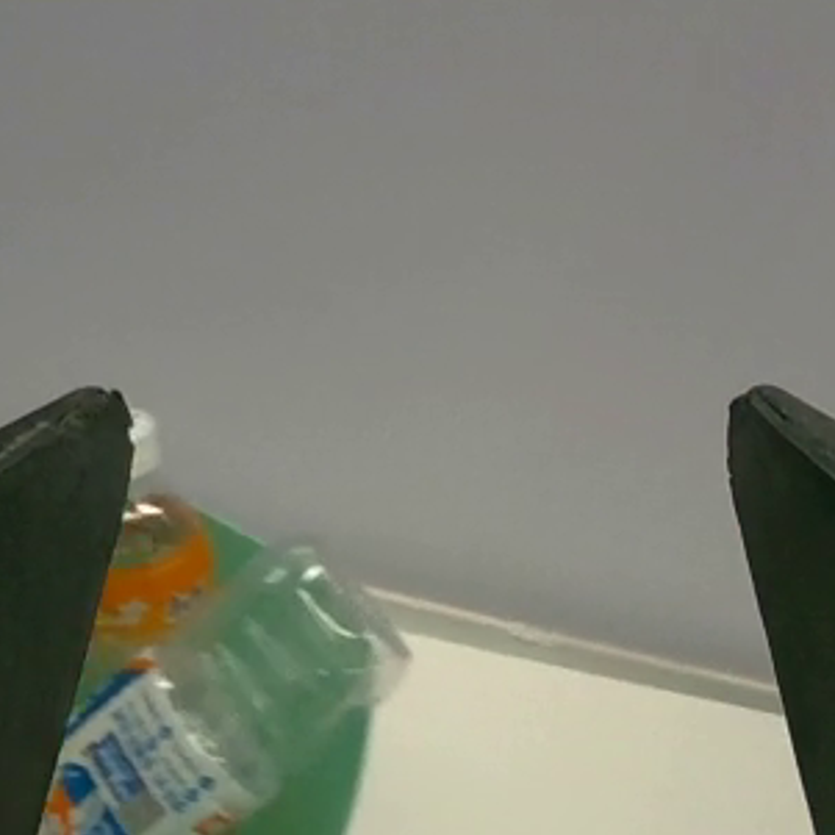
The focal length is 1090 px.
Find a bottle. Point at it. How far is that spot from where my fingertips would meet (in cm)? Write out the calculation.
Where the fingertips would meet: pixel (428, 403), depth ≈ 14.9 cm
Bottle: pixel (220, 711), depth ≈ 37.7 cm
Forward = object depth - fingertip depth = 37.7 - 14.9 = 22.8 cm
Right of the fingertips ≈ -8.2 cm
Down from the fingertips ≈ 13.3 cm
Distance = √(forward² + right² + down²) = √(22.8² + (-8.2)² + 13.3²) = 27.6 cm
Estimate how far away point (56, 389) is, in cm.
72.2
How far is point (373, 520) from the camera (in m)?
0.80
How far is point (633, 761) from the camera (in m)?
0.80
